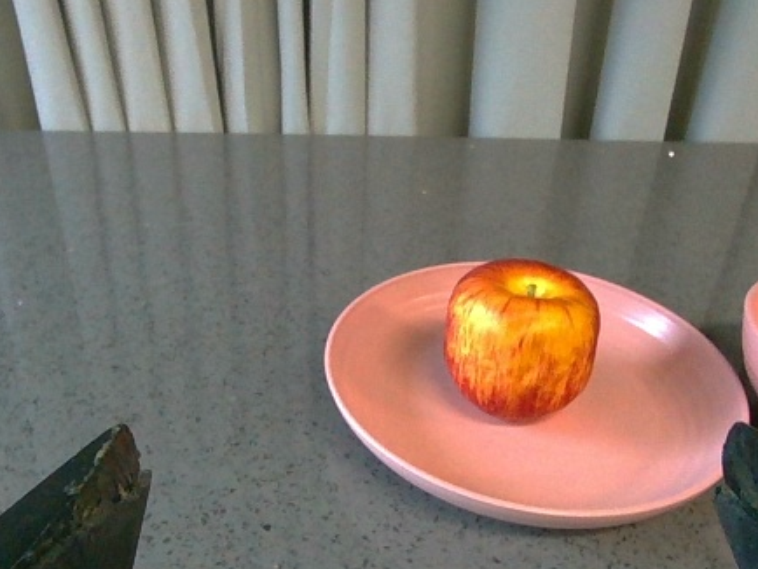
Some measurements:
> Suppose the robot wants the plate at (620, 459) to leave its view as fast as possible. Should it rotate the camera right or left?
Left
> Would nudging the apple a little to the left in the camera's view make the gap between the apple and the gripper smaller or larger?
Smaller
